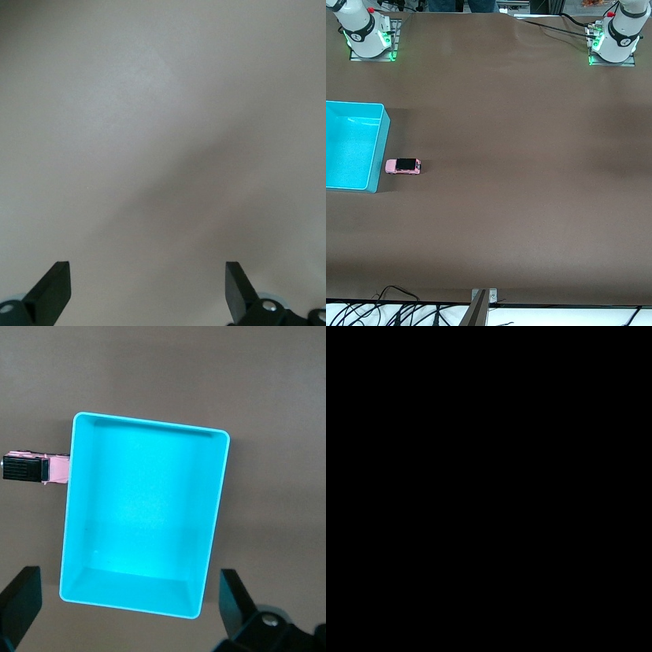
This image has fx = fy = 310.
- The jeep toy at x=34, y=468 sideways from the fingers: how far?
Options: right: 19.5 centimetres | left: 19.5 centimetres
- left: 19.5 centimetres
- How much reach is still needed along the approach axis to get level with the jeep toy at x=34, y=468?
Options: 37.6 centimetres | 18.7 centimetres | 151.6 centimetres | 75.5 centimetres
- 37.6 centimetres
- I'd like to know the vertical offset, gripper frame, from my fingers' line to the jeep toy at x=34, y=468.
- Up: 1.0 centimetres
